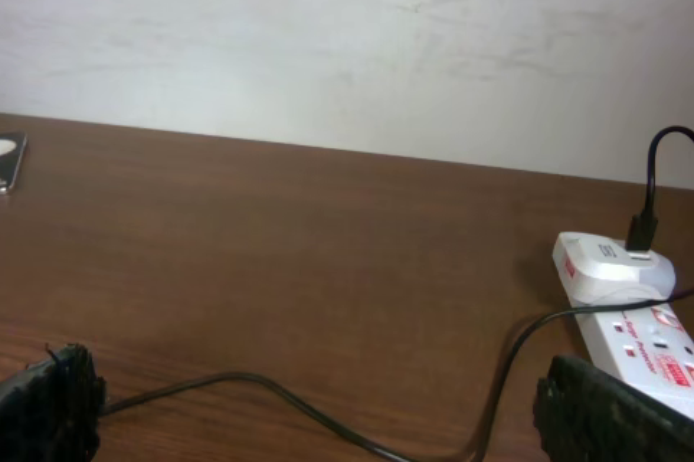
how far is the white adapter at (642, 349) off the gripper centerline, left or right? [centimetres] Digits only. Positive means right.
20.6
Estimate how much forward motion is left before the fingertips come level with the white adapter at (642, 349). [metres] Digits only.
0.163
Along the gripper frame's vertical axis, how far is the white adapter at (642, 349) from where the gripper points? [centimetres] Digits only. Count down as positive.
14.1
